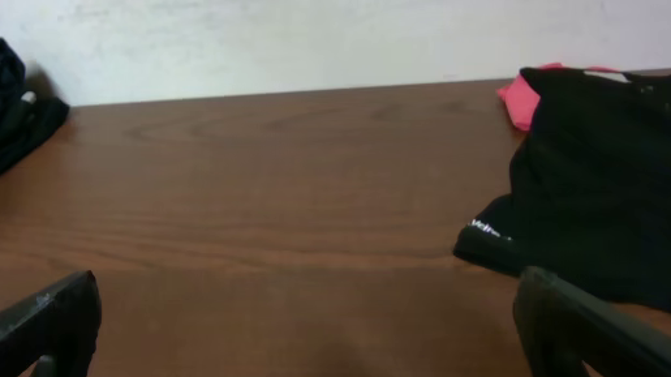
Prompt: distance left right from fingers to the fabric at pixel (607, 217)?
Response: right: 23.0 cm

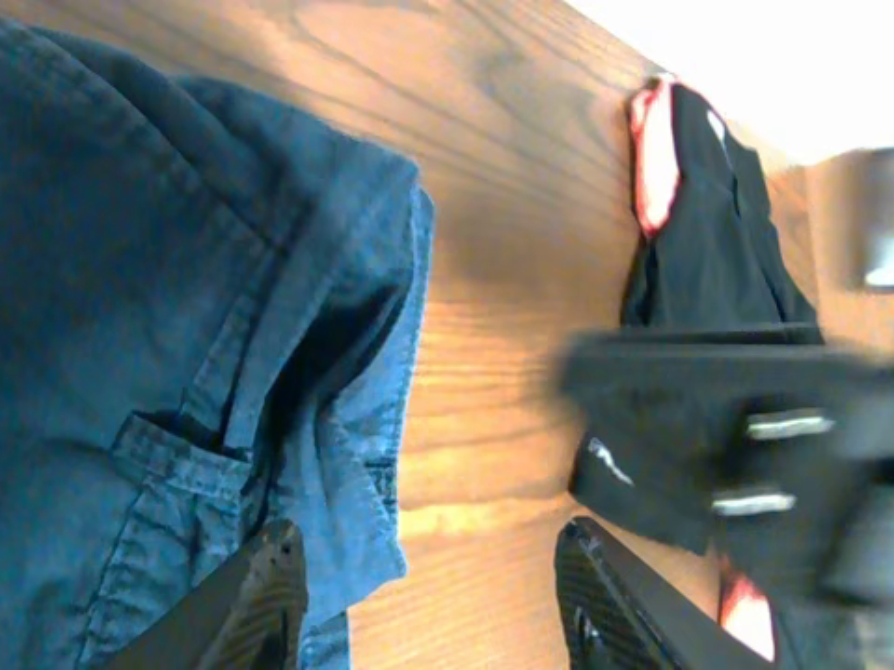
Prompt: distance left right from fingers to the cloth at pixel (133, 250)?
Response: left: 7.3 cm

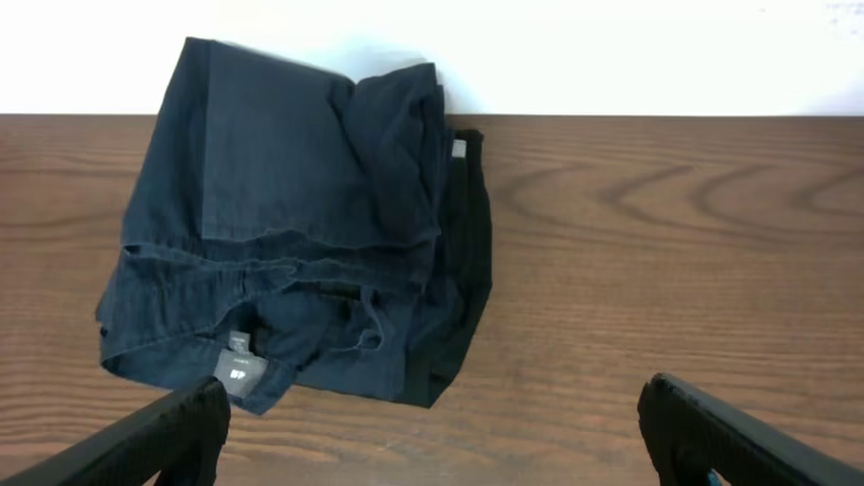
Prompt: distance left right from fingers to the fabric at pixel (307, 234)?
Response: left: 9.3 cm

